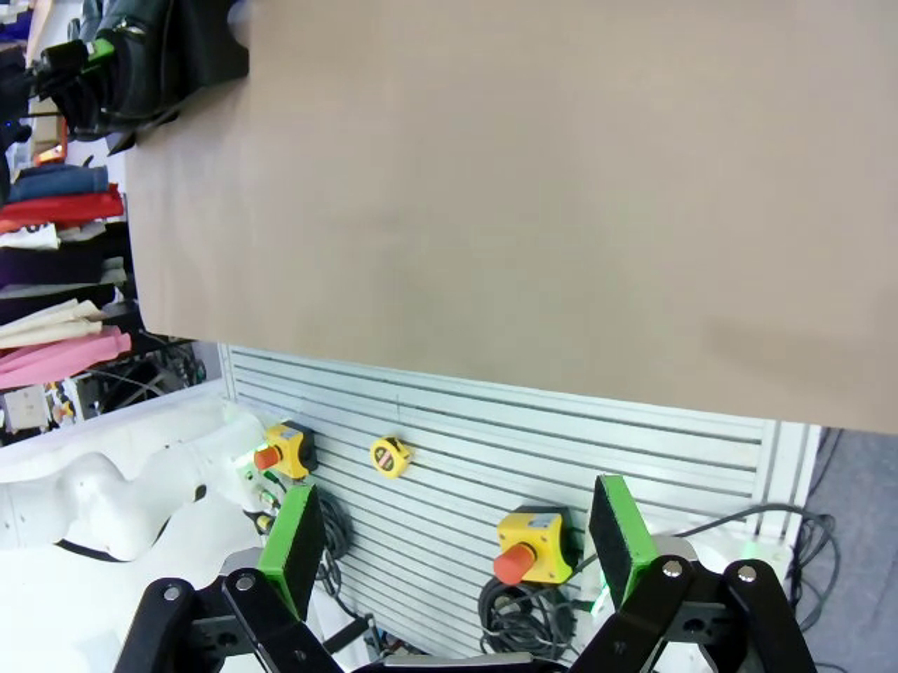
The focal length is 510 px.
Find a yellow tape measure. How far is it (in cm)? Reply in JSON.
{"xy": [390, 456], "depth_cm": 72.6}
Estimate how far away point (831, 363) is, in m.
0.269
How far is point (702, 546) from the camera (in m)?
0.461
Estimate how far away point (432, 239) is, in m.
0.443
